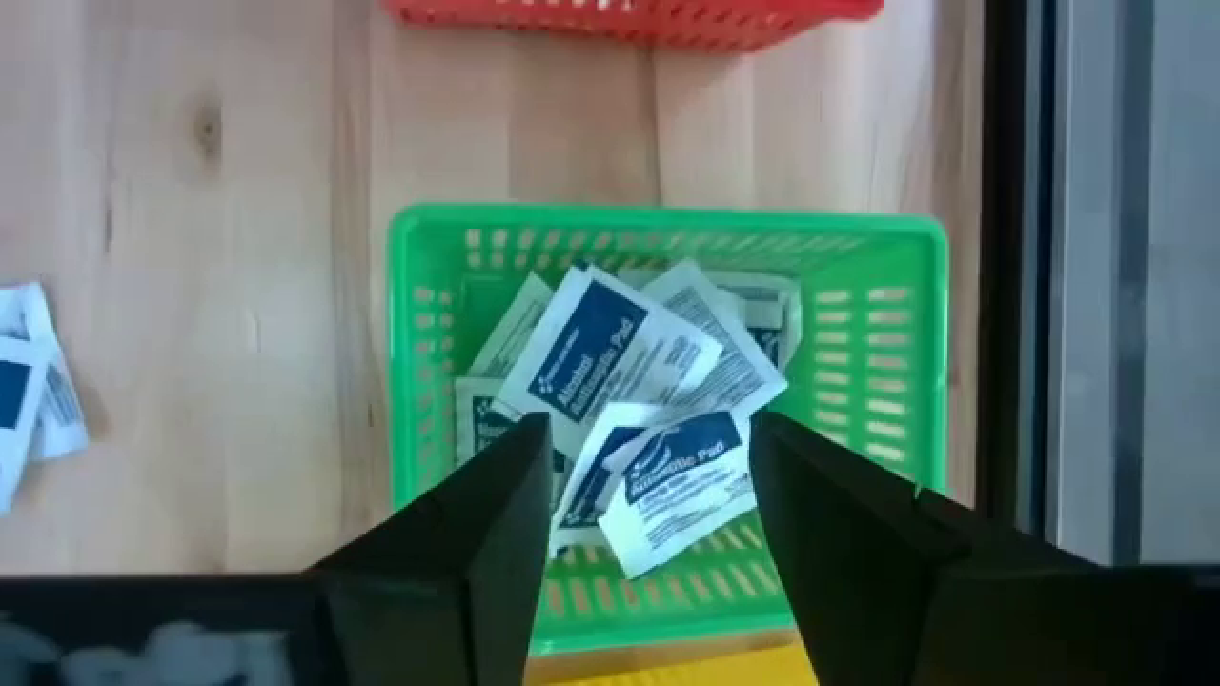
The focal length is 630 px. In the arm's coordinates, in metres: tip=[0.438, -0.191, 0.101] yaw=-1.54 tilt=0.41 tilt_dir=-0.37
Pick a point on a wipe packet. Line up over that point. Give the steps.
Wipe packet: at (616, 349)
Where the gripper would land: (607, 414)
Offset right in the image ≈ 0.003 m
Offset up in the image ≈ 0.018 m
Image right, in the arm's axes = (cos(yaw), sin(yaw)) = (cos(-1.54), sin(-1.54)) = (0.031, -1.000)
Image up, in the arm's axes = (-sin(yaw), cos(yaw)) = (1.000, 0.031)
Move = offset right × image right + offset up × image up = 0.003 × (0.031, -1.000) + 0.018 × (1.000, 0.031) = (0.018, -0.002) m
New position = tip + move = (0.438, -0.191) + (0.018, -0.002) = (0.456, -0.193) m
Length of the move = √(0.018² + (-0.002)²) = 0.018 m
Lined up before the move (within 0.02 m)? 0.018 < 0.02, so yes
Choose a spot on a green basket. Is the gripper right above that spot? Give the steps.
Green basket: at (866, 260)
Where the gripper would land: (607, 414)
Offset right in the image ≈ 0.084 m
Offset up in the image ≈ 0.046 m
Image right, in the arm's axes = (cos(yaw), sin(yaw)) = (cos(-1.54), sin(-1.54)) = (0.031, -1.000)
Image up, in the arm's axes = (-sin(yaw), cos(yaw)) = (1.000, 0.031)
Move = offset right × image right + offset up × image up = 0.084 × (0.031, -1.000) + 0.046 × (1.000, 0.031) = (0.049, -0.083) m
New position = tip + move = (0.438, -0.191) + (0.049, -0.083) = (0.487, -0.274) m
Length of the move = √(0.049² + (-0.083)²) = 0.096 m
Lined up (within 0.02 m)? 0.096 ≥ 0.02, so no
